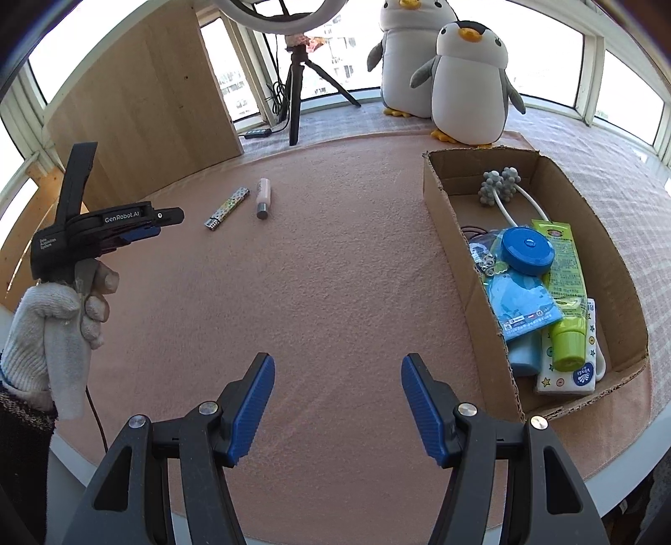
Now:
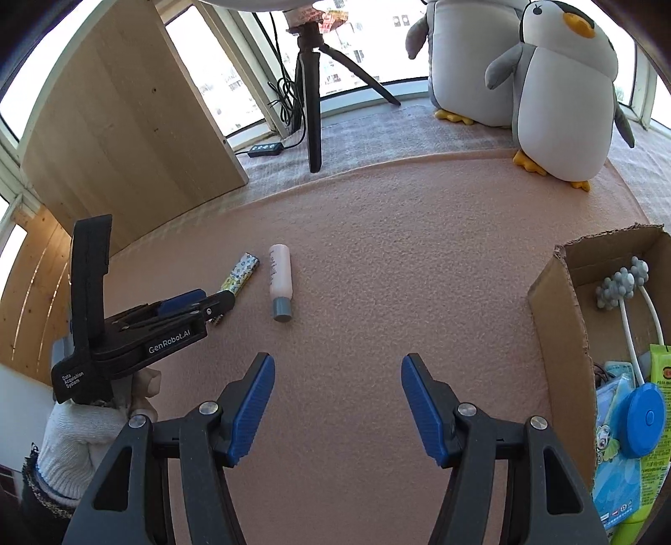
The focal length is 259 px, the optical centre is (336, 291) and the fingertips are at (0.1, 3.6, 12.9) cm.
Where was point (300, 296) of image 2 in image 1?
[275, 206]
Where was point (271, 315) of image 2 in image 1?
[254, 217]
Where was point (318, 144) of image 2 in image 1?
[297, 126]
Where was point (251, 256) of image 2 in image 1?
[244, 188]
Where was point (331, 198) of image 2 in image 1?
[301, 157]
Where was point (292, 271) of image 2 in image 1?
[271, 194]
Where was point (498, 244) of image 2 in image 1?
[407, 176]
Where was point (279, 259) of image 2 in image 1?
[264, 184]
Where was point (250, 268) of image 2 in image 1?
[243, 194]
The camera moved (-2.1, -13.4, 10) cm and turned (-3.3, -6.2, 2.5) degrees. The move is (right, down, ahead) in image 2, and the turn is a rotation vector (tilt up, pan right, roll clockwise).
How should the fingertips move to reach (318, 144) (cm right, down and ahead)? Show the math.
Same point in image 1: (297, 126)
Lens distortion: too large to triangulate
Estimated depth ≈ 28.2 cm
Right of the camera ≈ -2.2 cm
Down from the camera ≈ -18.1 cm
From the fingertips = (right, down, depth) − fingertips = (-2.2, -18.1, 28.2) − (0.1, 3.6, 12.9) = (-2.3, -21.7, 15.3) cm
Between the fingers? no
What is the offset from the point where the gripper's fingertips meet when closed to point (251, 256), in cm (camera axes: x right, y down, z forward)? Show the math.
Same point in image 1: (244, 188)
Lens distortion: too large to triangulate
Estimated depth ≈ 25.2 cm
Right of the camera ≈ -8.6 cm
Down from the camera ≈ -3.5 cm
From the fingertips = (right, down, depth) − fingertips = (-8.6, -3.5, 25.2) − (0.1, 3.6, 12.9) = (-8.7, -7.1, 12.3) cm
Between the fingers? no
